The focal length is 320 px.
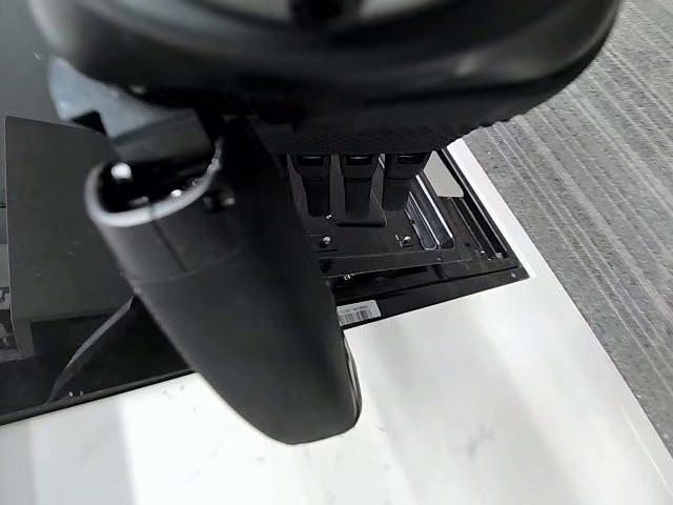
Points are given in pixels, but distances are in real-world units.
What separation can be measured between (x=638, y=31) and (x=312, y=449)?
0.751 metres

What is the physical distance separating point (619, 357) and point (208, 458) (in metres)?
0.636

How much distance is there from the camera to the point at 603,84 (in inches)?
20.60

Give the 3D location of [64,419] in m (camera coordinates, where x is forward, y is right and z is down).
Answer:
(0.120, -0.106, 0.062)

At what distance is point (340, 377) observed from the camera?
73mm

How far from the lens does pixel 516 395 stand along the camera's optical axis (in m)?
0.308

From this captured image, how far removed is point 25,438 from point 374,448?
0.536ft

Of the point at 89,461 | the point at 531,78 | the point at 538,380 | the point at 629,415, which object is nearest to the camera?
the point at 531,78

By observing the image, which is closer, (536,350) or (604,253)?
(536,350)

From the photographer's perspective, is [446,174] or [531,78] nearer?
[531,78]

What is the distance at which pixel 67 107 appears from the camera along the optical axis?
0.156 feet

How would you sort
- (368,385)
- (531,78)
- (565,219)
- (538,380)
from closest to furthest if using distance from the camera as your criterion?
(531,78) → (368,385) → (538,380) → (565,219)

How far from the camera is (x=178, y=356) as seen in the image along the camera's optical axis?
0.158 metres

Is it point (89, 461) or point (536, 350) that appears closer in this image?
point (89, 461)

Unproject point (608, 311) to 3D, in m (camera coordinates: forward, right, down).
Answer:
(0.518, 0.443, 0.090)

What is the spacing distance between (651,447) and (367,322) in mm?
505

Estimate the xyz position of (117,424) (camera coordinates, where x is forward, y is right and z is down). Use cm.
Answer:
(12.9, -9.1, 6.8)

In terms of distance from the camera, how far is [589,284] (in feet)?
1.760

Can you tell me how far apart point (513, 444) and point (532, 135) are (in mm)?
562

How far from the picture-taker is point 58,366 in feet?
0.423

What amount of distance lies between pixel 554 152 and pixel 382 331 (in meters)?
0.547

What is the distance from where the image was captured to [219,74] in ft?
0.141

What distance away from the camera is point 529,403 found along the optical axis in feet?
1.025
